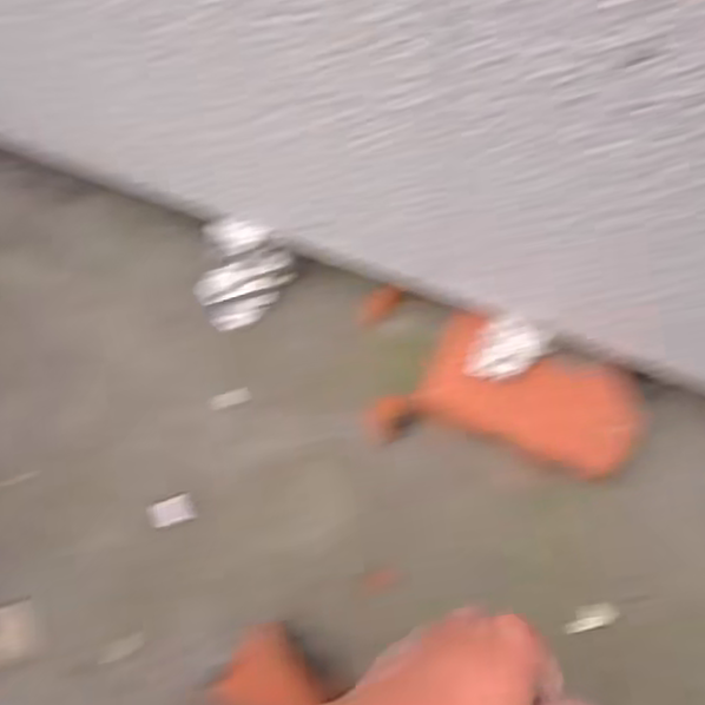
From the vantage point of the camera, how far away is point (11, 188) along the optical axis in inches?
26.11

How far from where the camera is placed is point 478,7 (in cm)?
32.1

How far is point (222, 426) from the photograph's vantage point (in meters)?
0.616

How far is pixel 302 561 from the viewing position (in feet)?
1.955

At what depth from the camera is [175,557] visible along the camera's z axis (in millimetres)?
584

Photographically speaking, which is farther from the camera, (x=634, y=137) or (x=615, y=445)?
(x=615, y=445)

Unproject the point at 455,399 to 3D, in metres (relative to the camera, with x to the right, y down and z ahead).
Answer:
(0.067, 0.031, 0.568)

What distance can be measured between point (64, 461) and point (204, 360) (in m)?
0.122

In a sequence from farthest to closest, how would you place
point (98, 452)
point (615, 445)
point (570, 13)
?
point (98, 452)
point (615, 445)
point (570, 13)

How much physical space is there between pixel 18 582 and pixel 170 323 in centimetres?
20.7

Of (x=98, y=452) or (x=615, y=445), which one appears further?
(x=98, y=452)

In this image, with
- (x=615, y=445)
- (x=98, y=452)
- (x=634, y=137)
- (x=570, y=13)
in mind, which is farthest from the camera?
(x=98, y=452)

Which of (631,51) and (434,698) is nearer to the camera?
(631,51)

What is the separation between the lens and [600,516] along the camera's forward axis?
587 millimetres

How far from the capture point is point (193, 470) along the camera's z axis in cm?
60.5

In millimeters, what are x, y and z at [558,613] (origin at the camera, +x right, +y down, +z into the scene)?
(135, 171, 569)

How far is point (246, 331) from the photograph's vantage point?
632 millimetres

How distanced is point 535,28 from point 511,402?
28.6 cm

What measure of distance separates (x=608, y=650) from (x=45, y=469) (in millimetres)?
402

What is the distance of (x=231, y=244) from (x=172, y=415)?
130mm

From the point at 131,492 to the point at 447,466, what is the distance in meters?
0.219

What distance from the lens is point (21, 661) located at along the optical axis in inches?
22.00

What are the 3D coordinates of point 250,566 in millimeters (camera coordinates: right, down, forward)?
(-70, 146, 591)
